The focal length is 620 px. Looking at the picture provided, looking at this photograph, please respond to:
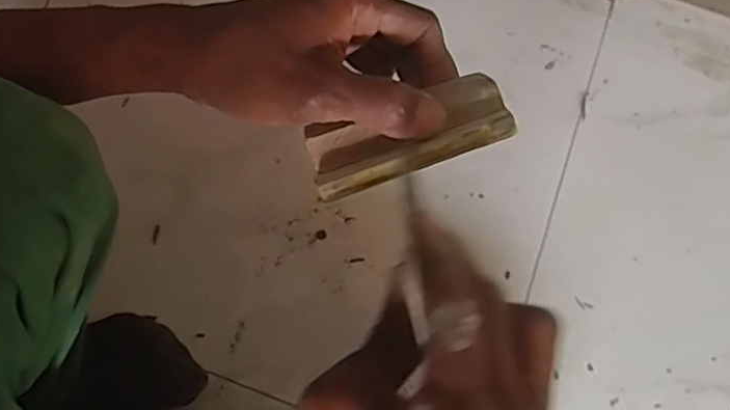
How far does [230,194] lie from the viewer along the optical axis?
63.1 centimetres

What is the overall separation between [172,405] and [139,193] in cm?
21.0

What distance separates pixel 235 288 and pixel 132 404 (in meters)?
0.143

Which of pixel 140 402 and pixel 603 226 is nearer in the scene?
pixel 140 402

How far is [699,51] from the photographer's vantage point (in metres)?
0.723

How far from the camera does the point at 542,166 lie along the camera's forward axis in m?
0.679

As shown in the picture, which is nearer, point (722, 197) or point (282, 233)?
point (282, 233)

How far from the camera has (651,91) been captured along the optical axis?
2.329 feet

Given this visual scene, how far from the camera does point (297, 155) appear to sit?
0.643m

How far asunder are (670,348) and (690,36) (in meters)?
0.343

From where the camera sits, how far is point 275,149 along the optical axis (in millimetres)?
642

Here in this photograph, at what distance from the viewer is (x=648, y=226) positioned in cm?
68.5

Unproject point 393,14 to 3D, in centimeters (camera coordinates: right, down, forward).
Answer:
(1.4, -9.8, 31.4)

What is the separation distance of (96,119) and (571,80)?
514mm

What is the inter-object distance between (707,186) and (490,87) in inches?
19.19

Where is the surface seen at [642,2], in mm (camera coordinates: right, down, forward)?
(313, -231, 728)

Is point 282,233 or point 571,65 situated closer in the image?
point 282,233

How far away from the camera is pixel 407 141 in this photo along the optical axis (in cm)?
31.6

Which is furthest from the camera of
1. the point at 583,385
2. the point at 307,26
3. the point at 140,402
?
the point at 583,385

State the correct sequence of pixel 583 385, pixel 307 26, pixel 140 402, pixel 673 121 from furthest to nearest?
pixel 673 121
pixel 583 385
pixel 140 402
pixel 307 26

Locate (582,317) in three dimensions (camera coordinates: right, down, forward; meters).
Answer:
(0.216, 0.112, 0.658)

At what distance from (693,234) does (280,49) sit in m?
0.563

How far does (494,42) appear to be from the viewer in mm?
699
